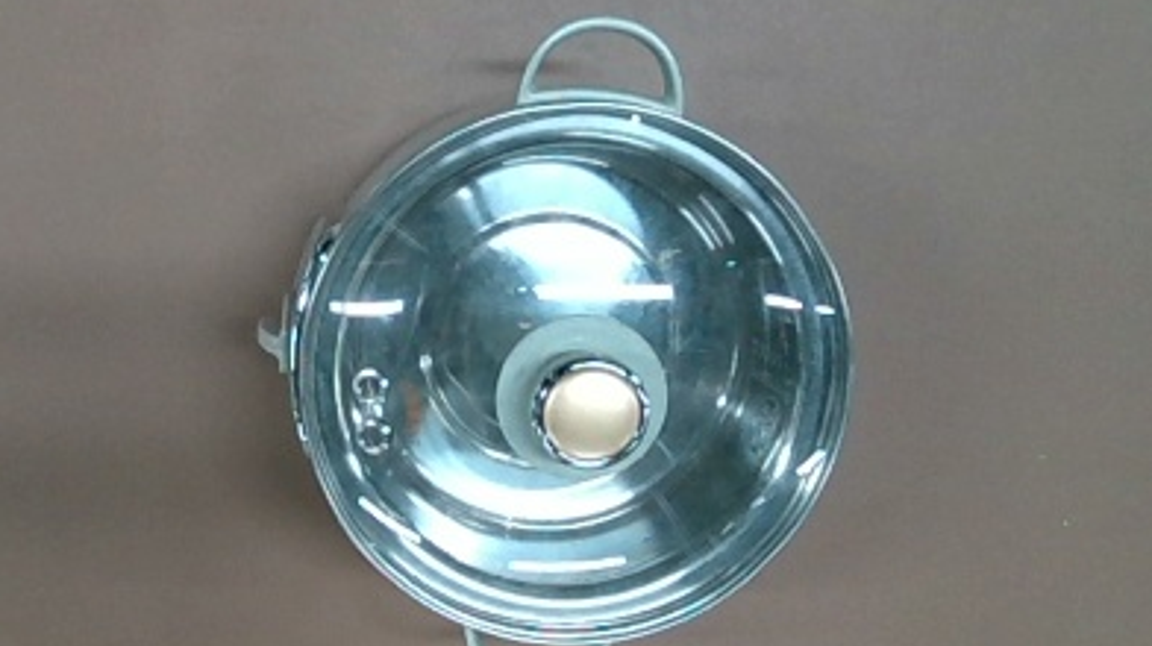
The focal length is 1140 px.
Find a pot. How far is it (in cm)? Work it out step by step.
Pixel: (559, 347)
Edge pixels: (353, 542), (785, 197)
Span in the image = √((785 - 353)² + (542 - 197)²) = 553 px
Real span ≈ 23.7 cm
Distance from the camera = focal length × real span / span in the image = 1140 × 23.7 / 553 = 48.9 cm
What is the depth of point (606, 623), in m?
0.51
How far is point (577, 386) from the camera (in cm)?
44.0
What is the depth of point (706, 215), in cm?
50.8
